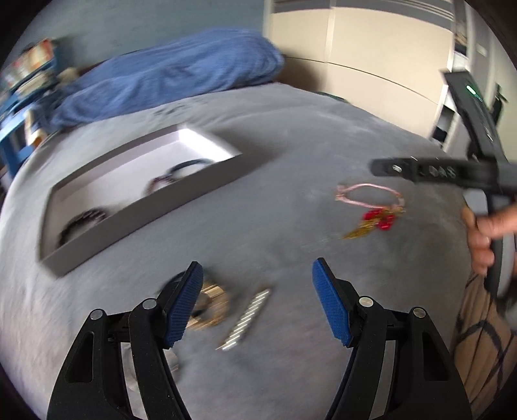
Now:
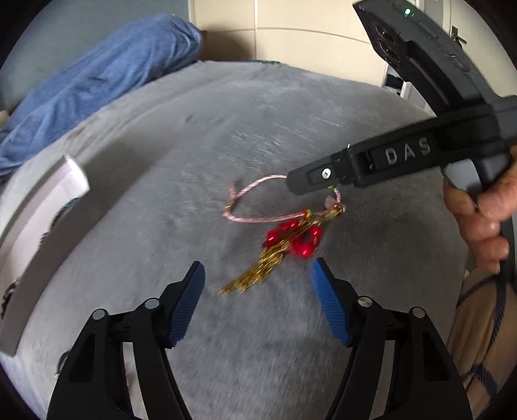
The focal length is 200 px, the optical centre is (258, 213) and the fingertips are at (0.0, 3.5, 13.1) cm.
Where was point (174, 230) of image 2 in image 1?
[306, 200]
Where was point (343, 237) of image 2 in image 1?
[402, 226]
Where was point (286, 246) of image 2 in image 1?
[376, 221]
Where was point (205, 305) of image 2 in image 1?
[331, 243]
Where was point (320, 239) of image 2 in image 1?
[392, 223]
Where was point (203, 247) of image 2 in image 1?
[328, 213]
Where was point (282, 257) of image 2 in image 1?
[373, 226]
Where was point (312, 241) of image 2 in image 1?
[389, 222]
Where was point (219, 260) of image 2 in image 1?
[338, 221]
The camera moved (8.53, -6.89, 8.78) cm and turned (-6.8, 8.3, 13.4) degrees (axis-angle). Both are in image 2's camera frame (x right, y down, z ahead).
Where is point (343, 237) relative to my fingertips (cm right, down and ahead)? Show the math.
In image 1: (402, 226)
Lens distortion: too large to triangulate
Estimated depth ≈ 14.4 cm
Right of the camera ≈ 6.6 cm
Down from the camera ≈ 1.8 cm
From the fingertips = (right, down, depth) − fingertips = (6.6, 1.8, 14.4) − (0.0, 3.5, 13.1) = (6.6, -1.7, 1.3) cm
Would closing now pinch that exact spot? no
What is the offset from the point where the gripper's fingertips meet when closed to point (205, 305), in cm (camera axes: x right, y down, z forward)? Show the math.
In image 1: (331, 243)
Lens distortion: too large to triangulate
Estimated depth ≈ 11.7 cm
Right of the camera ≈ -3.5 cm
Down from the camera ≈ 5.9 cm
From the fingertips = (right, down, depth) − fingertips = (-3.5, 5.9, 11.7) − (0.0, 3.5, 13.1) = (-3.5, 2.4, -1.4) cm
Would closing now pinch that exact spot? no
